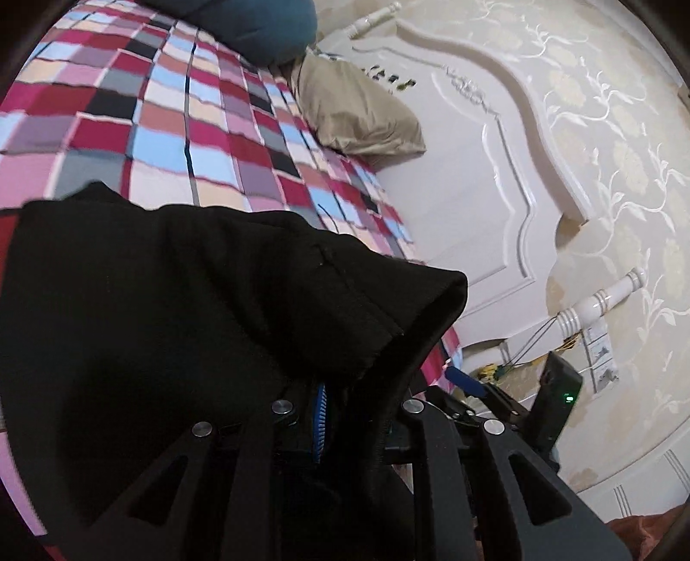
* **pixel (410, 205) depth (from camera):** 73 cm
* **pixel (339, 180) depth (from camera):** 49 cm
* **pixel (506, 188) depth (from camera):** 59 cm
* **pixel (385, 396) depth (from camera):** 8 cm
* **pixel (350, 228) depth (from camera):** 42 cm
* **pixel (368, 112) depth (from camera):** 57 cm
